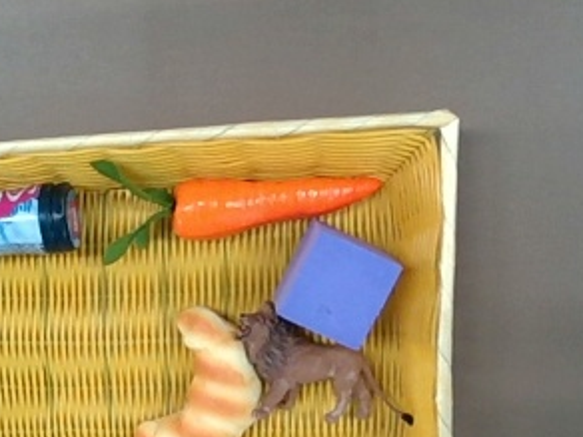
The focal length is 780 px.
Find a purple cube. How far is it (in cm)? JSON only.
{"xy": [338, 280], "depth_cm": 49.2}
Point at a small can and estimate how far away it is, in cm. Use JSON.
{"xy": [22, 220], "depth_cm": 51.2}
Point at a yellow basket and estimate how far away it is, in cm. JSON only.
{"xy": [22, 364], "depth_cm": 58.1}
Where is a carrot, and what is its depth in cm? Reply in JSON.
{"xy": [206, 208], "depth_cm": 51.7}
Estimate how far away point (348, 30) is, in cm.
52.6
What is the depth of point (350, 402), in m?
0.54
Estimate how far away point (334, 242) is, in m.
0.49
